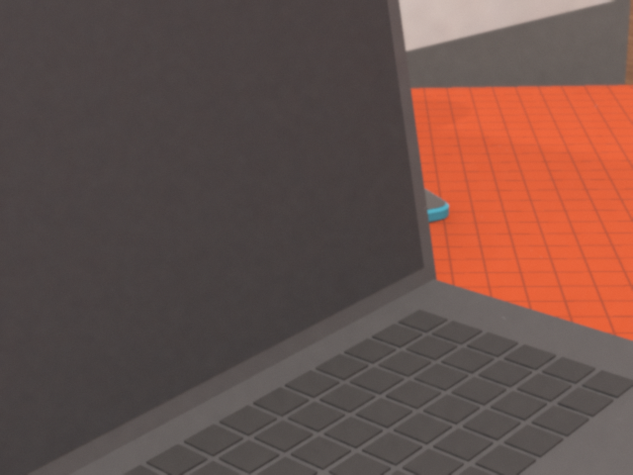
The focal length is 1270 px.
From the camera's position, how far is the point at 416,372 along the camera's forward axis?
1.746ft

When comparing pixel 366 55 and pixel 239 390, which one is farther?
pixel 366 55

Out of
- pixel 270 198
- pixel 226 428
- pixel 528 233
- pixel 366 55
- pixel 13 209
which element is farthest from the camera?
pixel 528 233

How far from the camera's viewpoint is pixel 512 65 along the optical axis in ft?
13.244

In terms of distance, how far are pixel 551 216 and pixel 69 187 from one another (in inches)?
13.87

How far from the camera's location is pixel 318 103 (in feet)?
1.806

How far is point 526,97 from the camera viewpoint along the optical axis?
3.144 feet

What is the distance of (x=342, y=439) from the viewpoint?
48.2cm

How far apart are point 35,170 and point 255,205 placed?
110mm

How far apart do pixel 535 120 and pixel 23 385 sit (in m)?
0.542

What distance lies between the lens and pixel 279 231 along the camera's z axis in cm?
53.8

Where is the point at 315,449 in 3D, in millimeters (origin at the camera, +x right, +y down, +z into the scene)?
(-1, 80, 476)

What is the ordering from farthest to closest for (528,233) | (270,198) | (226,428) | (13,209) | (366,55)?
(528,233) → (366,55) → (270,198) → (226,428) → (13,209)

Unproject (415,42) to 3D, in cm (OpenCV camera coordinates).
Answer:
(33.5, -65.9, 427.1)

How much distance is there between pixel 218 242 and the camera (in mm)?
512

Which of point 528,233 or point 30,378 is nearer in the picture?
point 30,378

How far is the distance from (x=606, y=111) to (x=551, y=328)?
0.390 m

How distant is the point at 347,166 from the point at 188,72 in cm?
10.2

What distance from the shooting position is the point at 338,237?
56.6cm

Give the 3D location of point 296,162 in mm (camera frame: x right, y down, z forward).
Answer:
(-9, -32, 543)

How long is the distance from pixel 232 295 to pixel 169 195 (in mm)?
54

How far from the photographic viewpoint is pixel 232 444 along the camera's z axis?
1.581 feet

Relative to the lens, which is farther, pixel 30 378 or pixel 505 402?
pixel 505 402
